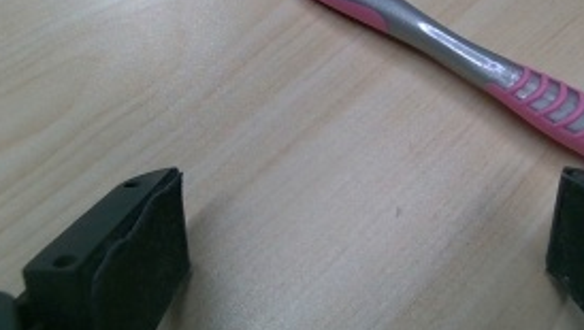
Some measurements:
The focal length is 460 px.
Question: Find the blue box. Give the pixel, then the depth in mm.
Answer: not visible

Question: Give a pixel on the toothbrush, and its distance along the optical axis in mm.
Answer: [510, 77], 110 millimeters

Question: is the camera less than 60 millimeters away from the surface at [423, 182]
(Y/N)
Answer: N

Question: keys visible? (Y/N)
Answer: N

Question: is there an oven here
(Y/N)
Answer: N

